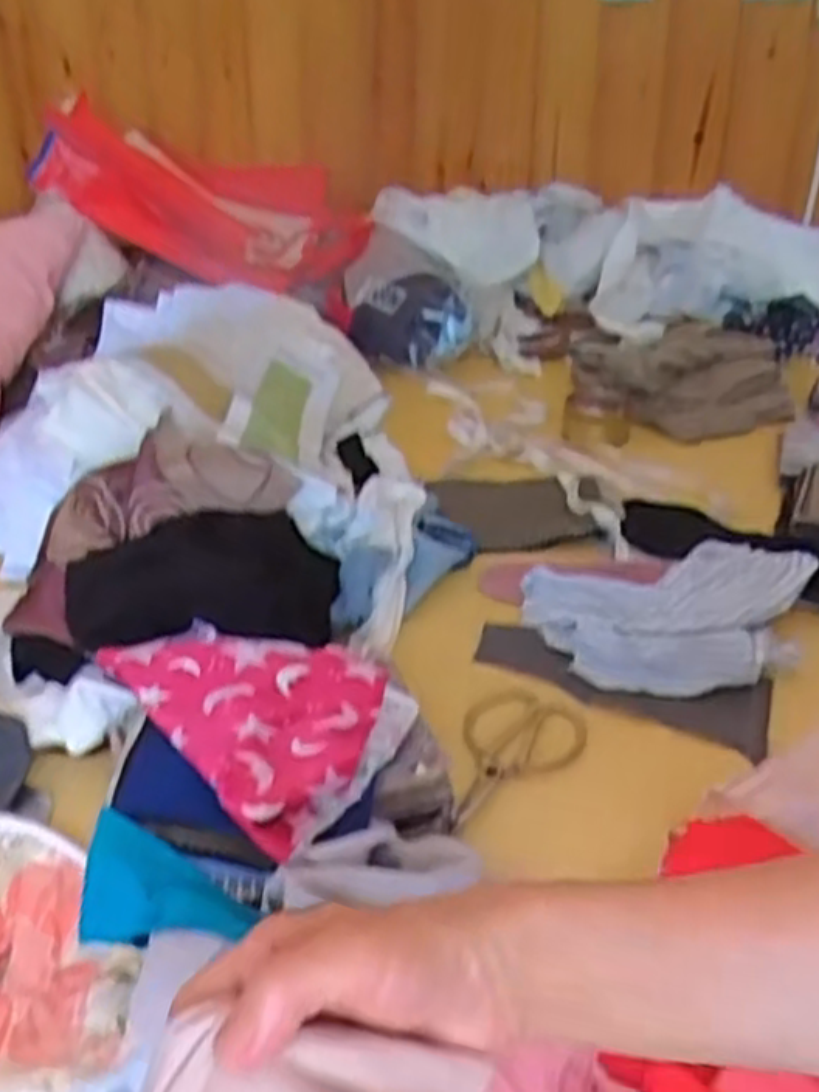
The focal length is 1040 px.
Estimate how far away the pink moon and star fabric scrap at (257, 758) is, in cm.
76.4
